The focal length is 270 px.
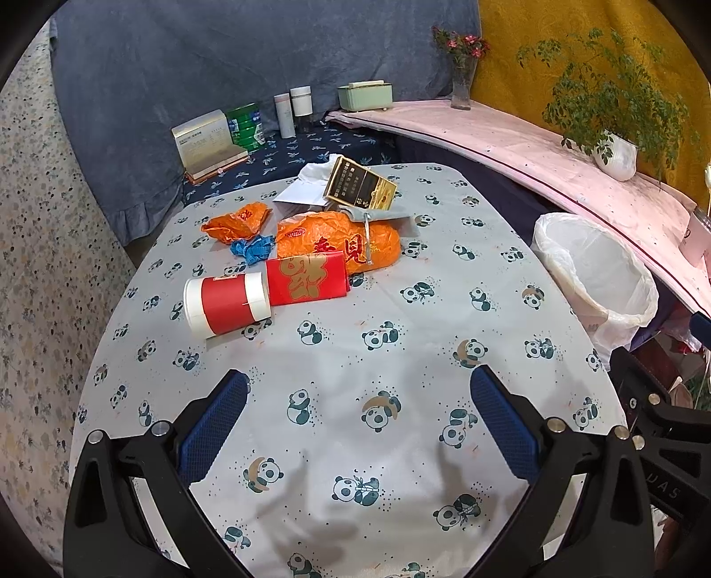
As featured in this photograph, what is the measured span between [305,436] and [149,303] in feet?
1.055

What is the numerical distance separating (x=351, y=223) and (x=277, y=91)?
93.3cm

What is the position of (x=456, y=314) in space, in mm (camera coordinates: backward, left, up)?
(-278, -107, -28)

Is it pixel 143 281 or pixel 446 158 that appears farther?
pixel 446 158

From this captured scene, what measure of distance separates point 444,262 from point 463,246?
0.149ft

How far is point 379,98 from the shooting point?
0.877 m

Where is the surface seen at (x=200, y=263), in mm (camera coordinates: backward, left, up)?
(-384, 249, 39)

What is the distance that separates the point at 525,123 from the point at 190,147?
53.23 inches

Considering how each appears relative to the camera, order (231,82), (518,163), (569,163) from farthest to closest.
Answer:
(231,82)
(569,163)
(518,163)

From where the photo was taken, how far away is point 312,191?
1.129ft

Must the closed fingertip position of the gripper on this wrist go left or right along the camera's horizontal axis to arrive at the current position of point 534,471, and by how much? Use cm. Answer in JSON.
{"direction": "right", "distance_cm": 5.1}

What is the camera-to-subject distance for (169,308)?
32.2cm

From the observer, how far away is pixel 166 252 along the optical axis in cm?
43.1

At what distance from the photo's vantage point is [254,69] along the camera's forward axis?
0.720m

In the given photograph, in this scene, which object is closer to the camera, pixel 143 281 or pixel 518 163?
pixel 143 281

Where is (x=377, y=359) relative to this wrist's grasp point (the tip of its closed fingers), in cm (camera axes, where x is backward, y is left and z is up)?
(-12.1, -2.0, -3.2)

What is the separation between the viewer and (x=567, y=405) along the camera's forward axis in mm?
185

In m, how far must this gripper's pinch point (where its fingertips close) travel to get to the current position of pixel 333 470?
0.122

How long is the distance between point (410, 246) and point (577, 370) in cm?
26.2

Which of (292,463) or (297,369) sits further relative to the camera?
(297,369)

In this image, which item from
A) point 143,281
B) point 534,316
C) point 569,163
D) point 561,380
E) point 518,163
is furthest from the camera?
point 569,163

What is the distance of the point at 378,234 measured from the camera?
12.08 inches

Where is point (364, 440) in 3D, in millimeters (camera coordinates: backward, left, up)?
(-198, -6, -123)

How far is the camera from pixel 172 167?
0.759m

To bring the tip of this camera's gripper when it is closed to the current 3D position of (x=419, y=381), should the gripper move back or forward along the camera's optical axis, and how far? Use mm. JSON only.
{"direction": "forward", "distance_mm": 101}

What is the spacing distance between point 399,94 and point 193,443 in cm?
141.1

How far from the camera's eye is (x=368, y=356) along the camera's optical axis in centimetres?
25.5
